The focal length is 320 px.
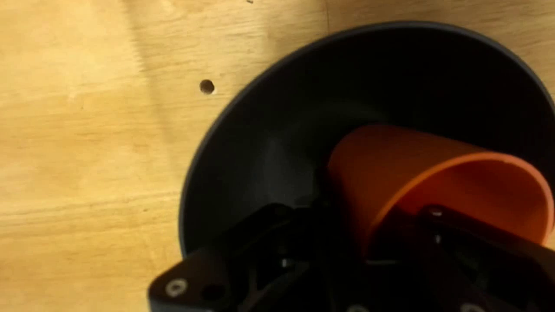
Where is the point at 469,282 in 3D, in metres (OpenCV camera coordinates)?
(0.046, 0.030, 0.077)

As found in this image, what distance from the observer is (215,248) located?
99 millimetres

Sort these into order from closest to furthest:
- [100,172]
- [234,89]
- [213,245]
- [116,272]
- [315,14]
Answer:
1. [213,245]
2. [315,14]
3. [234,89]
4. [100,172]
5. [116,272]

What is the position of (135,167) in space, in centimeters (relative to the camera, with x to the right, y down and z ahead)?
(-10.5, 0.7, 23.4)

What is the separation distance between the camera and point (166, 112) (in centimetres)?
21.6

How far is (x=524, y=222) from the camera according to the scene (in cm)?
13.7

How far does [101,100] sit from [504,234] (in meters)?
0.237

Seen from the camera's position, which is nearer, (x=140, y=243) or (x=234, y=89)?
(x=234, y=89)

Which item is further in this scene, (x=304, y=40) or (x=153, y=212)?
(x=153, y=212)

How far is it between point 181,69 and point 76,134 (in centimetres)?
9.6

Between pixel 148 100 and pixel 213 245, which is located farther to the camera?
pixel 148 100

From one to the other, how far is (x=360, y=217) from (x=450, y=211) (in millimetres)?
34

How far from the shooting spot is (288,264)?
0.404ft

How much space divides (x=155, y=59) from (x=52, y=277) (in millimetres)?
224

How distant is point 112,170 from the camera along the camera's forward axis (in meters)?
0.238

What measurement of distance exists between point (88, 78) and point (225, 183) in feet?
0.402

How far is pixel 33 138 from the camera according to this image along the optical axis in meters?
0.237

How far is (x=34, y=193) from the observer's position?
10.03 inches

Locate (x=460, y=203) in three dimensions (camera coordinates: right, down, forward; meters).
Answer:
(0.096, 0.024, 0.168)

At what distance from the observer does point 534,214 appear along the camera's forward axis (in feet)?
0.433

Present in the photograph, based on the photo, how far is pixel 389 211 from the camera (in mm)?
118

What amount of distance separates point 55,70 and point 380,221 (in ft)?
0.755

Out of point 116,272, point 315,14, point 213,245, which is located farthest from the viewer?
point 116,272
